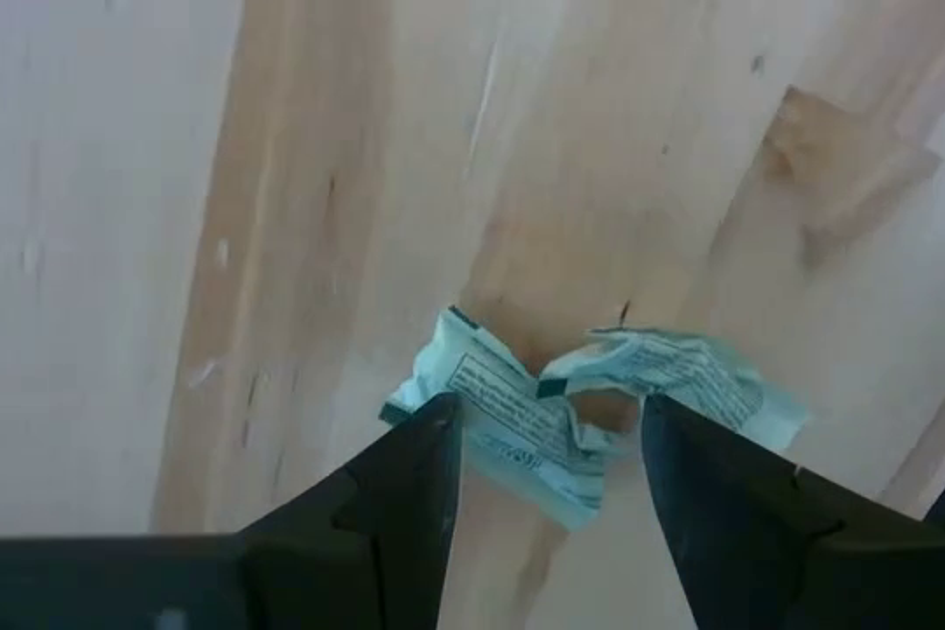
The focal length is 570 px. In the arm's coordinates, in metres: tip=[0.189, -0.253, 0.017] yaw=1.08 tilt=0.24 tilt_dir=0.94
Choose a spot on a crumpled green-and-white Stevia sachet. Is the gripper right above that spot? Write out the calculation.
Crumpled green-and-white Stevia sachet: pixel (501, 401)
Where the gripper would land: (554, 418)
Error right in the picture: about -0.010 m
Error up in the picture: about 0.005 m
Picture right, in the arm's axes = (cos(yaw), sin(yaw)) = (cos(1.08), sin(1.08)) = (0.471, 0.882)
Picture up, in the arm's axes = (-sin(yaw), cos(yaw)) = (-0.882, 0.471)
Move = error right * picture right + error up * picture up = -0.010 * (0.471, 0.882) + 0.005 * (-0.882, 0.471) = (-0.009, -0.006) m
Goal = tip + move = (0.189, -0.253) + (-0.009, -0.006) = (0.180, -0.259) m
Distance to move = sqrt((-0.009)^2 + (-0.006)^2) = 0.011 m
Lined up (within 0.02 m)? 0.011 < 0.02, so yes
